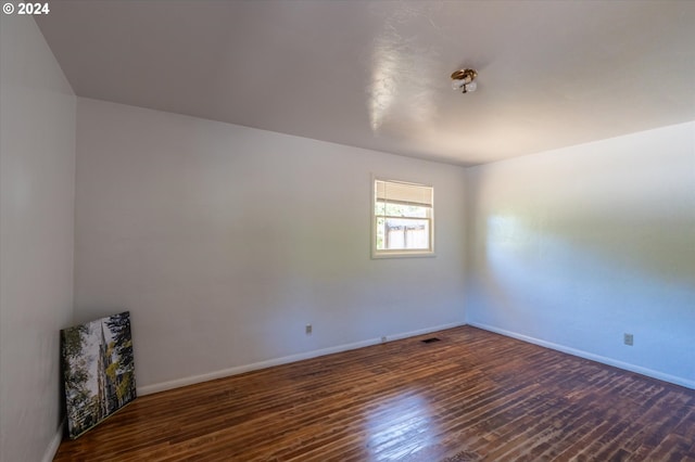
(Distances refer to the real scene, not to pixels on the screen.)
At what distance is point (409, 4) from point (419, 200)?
342 cm

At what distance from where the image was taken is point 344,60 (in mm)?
2076

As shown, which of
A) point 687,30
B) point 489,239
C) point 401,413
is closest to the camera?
point 687,30

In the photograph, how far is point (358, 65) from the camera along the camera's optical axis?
2135 mm

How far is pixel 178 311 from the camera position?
300cm

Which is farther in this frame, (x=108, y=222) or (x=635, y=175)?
(x=635, y=175)

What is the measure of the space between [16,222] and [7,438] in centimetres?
105

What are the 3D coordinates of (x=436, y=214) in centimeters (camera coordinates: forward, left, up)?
(495, -143, 27)

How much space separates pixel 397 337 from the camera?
4.46 metres

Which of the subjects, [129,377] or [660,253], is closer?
[129,377]

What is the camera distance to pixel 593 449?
213cm

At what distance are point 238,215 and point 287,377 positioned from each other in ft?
5.90

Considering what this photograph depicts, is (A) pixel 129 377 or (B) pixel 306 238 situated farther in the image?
(B) pixel 306 238

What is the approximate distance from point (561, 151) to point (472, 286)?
7.95ft

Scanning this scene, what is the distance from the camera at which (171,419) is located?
246 centimetres

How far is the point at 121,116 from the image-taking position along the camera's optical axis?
2791mm

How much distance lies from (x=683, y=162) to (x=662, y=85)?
1308 millimetres

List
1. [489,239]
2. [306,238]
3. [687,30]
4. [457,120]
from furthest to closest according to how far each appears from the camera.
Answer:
[489,239], [306,238], [457,120], [687,30]

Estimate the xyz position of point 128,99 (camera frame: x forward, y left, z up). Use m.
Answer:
(2.69, 1.93, 1.16)

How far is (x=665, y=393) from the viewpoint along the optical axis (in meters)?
2.94

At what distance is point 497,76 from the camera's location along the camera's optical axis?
227 cm

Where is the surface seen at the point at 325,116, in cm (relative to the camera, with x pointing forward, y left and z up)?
(306, 22, 115)

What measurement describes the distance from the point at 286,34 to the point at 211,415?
9.44ft
